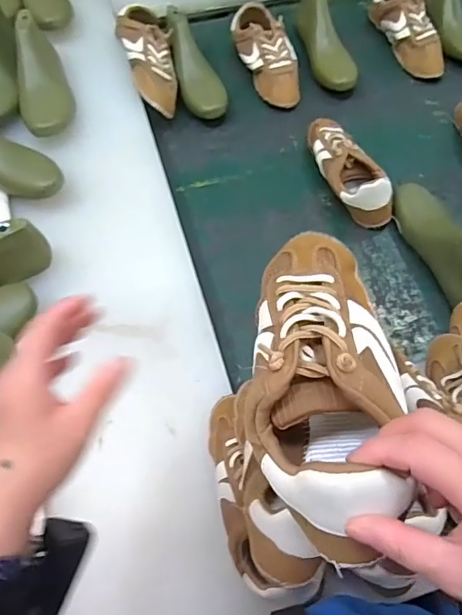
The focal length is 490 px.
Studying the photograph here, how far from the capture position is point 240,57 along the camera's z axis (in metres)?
0.961

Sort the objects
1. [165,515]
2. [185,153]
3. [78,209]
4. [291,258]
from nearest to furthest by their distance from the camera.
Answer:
1. [291,258]
2. [165,515]
3. [78,209]
4. [185,153]

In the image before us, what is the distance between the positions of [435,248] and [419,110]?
1.168 feet

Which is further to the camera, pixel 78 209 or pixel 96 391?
pixel 78 209

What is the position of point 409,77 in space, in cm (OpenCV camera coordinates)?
(34.2, -43.2, 94.8)

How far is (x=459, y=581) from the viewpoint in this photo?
202mm

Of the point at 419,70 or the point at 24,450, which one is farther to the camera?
the point at 419,70

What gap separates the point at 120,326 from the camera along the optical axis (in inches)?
25.44

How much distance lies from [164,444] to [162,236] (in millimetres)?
314

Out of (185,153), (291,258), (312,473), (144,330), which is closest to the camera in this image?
(312,473)

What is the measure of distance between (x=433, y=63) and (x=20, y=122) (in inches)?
28.79

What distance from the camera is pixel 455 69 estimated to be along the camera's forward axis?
3.123 ft

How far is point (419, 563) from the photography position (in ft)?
0.690

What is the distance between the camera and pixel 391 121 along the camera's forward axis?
2.898ft

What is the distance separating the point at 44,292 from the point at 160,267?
0.511ft

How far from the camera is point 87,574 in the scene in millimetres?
498

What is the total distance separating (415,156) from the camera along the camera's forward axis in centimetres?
83.6

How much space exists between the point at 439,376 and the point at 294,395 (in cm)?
31.9

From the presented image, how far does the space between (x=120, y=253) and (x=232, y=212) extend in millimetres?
190

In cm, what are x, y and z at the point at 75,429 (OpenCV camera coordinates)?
(-9.4, 7.6, 29.9)

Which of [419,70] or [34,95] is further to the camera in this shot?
[419,70]

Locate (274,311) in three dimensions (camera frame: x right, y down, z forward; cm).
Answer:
(2.9, 0.4, 31.8)

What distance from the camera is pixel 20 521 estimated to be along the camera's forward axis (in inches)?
10.90
